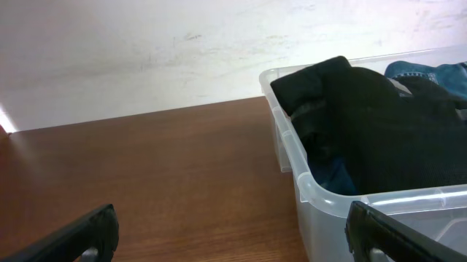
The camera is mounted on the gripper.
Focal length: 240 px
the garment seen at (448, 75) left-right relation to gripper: Right.
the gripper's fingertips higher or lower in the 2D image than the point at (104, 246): Higher.
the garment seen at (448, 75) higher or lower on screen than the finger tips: Higher.
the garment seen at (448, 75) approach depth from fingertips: 26.1 cm.
